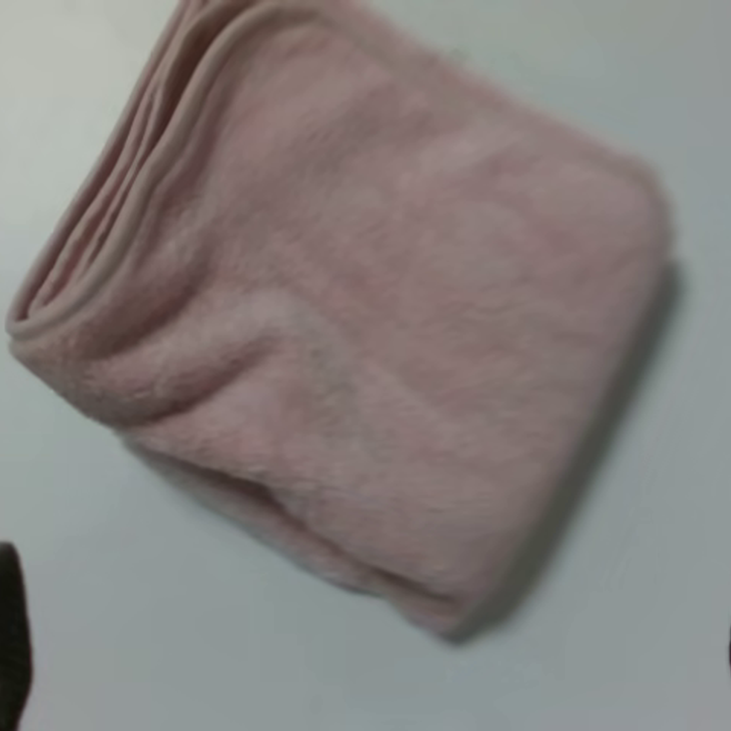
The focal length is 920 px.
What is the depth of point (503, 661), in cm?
35.2
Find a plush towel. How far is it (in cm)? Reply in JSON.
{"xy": [347, 285], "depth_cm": 32.5}
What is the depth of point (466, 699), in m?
0.351
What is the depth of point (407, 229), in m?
0.324
